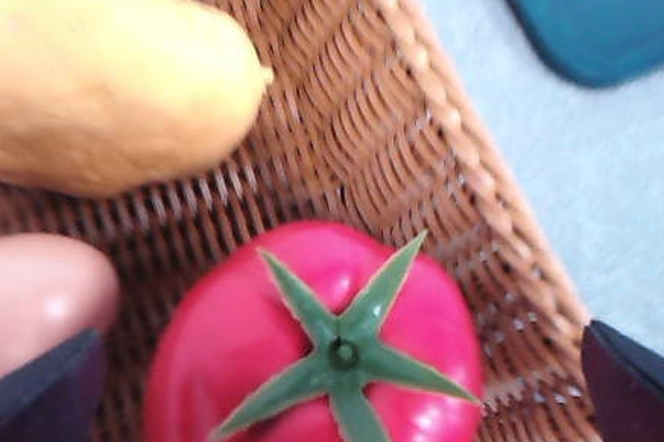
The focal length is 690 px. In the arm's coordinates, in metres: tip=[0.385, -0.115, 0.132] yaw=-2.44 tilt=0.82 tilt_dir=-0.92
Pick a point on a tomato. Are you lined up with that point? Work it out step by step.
Tomato: at (312, 383)
Going straight down, the gripper lands at: (344, 373)
Gap right in the image ~ -0.006 m
Gap up in the image ~ -0.003 m
Image right, in the arm's axes = (cos(yaw), sin(yaw)) = (cos(-2.44), sin(-2.44)) = (-0.764, -0.645)
Image up, in the arm's axes = (-sin(yaw), cos(yaw)) = (0.645, -0.764)
Move = gap right * image right + gap up * image up = -0.006 * (-0.764, -0.645) + (-0.003) * (0.645, -0.764) = (0.003, 0.006) m
New position = tip + move = (0.385, -0.115) + (0.003, 0.006) = (0.388, -0.109) m
Distance to move = sqrt(0.003**2 + 0.006**2) = 0.007 m
Lined up (within 0.02 m)? 0.007 < 0.02, so yes
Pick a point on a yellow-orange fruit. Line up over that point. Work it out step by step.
Yellow-orange fruit: at (84, 76)
Going straight down, the gripper lands at: (344, 373)
Gap right in the image ~ -0.068 m
Gap up in the image ~ 0.078 m
Image right, in the arm's axes = (cos(yaw), sin(yaw)) = (cos(-2.44), sin(-2.44)) = (-0.764, -0.645)
Image up, in the arm's axes = (-sin(yaw), cos(yaw)) = (0.645, -0.764)
Move = gap right * image right + gap up * image up = -0.068 * (-0.764, -0.645) + 0.078 * (0.645, -0.764) = (0.102, -0.016) m
New position = tip + move = (0.385, -0.115) + (0.102, -0.016) = (0.487, -0.131) m
Distance to move = sqrt(0.102**2 + (-0.016)**2) = 0.103 m
Lined up already (within 0.02 m)? 0.103 >= 0.02, so no
